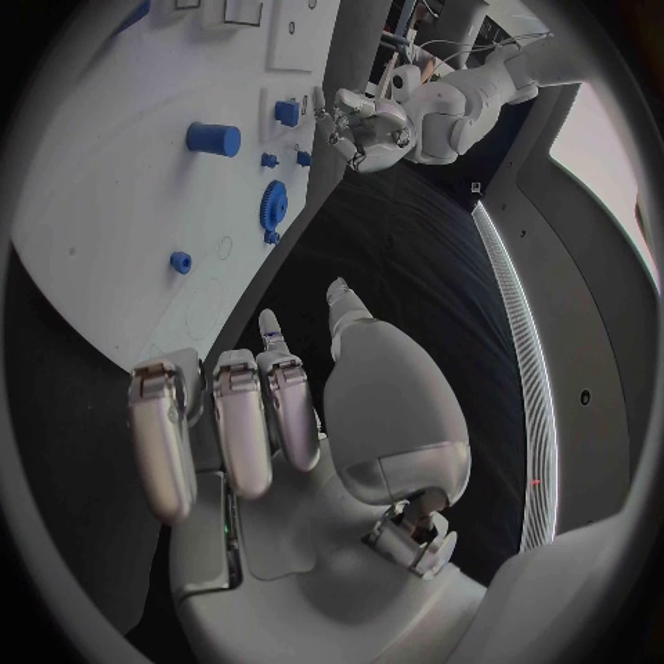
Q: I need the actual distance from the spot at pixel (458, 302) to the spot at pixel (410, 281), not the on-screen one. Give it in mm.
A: 399 mm
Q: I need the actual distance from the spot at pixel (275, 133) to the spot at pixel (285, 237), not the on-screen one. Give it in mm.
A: 205 mm
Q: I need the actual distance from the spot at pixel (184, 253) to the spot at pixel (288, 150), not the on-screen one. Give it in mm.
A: 212 mm
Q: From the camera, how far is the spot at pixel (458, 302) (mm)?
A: 1006 mm
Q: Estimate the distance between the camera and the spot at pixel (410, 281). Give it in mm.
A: 938 mm
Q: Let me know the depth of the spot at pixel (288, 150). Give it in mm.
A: 225 mm
